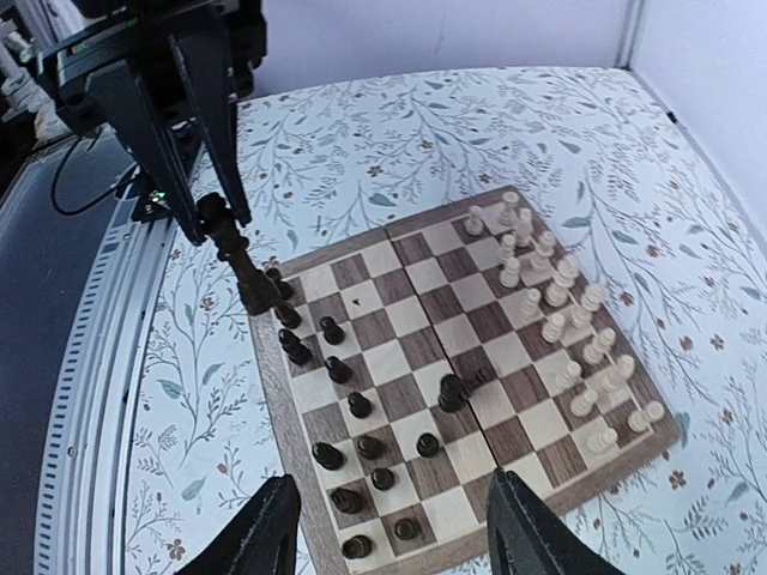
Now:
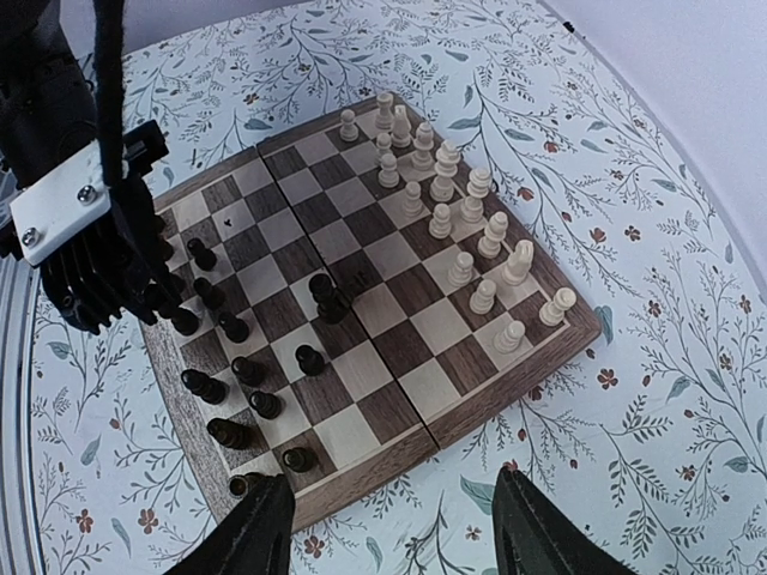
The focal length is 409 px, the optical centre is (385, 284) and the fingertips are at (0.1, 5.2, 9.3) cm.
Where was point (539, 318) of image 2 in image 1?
[628, 423]
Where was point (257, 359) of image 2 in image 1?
[377, 436]
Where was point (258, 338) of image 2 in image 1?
[379, 417]
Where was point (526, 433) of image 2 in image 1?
[601, 523]
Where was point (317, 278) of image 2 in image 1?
[448, 378]
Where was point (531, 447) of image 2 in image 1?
[603, 536]
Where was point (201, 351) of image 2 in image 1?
[323, 420]
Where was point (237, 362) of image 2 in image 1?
[363, 440]
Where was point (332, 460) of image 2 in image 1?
[434, 532]
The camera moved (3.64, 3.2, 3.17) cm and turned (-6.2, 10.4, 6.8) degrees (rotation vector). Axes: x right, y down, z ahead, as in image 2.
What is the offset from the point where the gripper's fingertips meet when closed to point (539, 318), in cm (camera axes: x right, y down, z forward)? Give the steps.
Same point in image 1: (628, 423)
Lens distortion: too large to triangulate
Depth ≈ 26.3 cm
Right of the camera ≈ 10.5 cm
Down from the camera ≈ 2.2 cm
Offset = (right, down, depth) − fingertips = (10.5, 2.2, 26.3) − (0.1, 5.2, 9.3) = (10.4, -3.0, 17.0) cm
Would closing now pinch that exact spot? no
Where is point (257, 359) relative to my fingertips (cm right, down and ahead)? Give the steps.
Same point in image 1: (377, 436)
Lens distortion: too large to triangulate
Depth ≈ 25.2 cm
Right of the camera ≈ -8.3 cm
Down from the camera ≈ 4.8 cm
Offset = (right, down, depth) − fingertips = (-8.3, 4.8, 25.2) − (0.1, 5.2, 9.3) = (-8.4, -0.4, 15.9) cm
Would closing now pinch that exact spot? no
